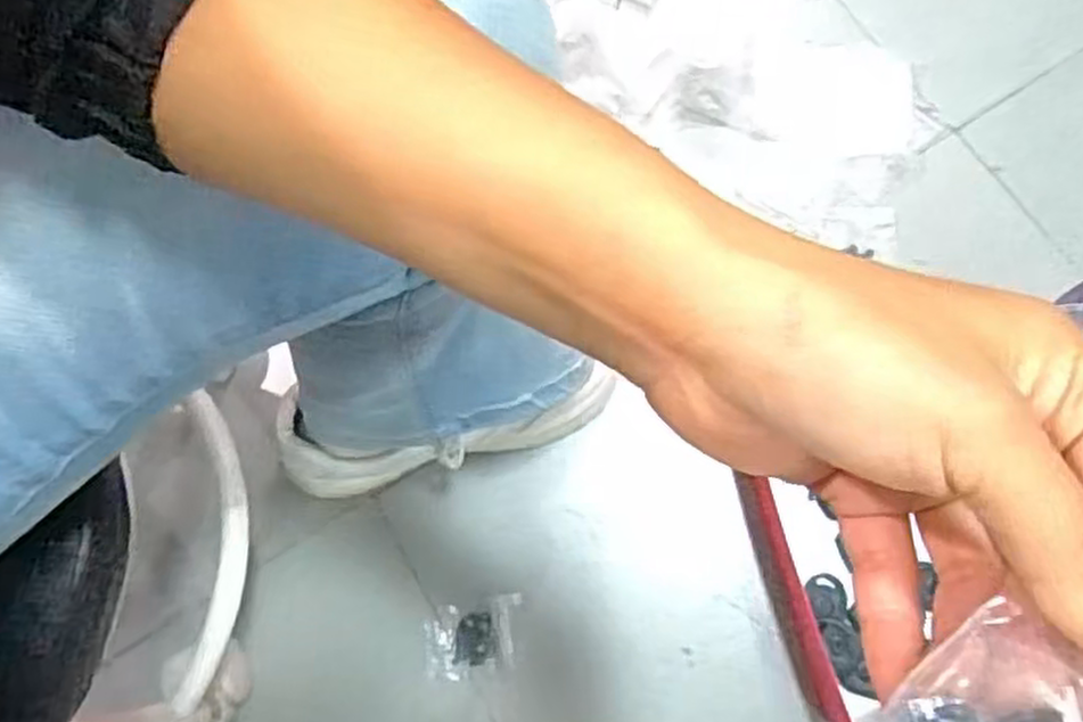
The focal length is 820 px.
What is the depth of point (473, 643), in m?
0.59
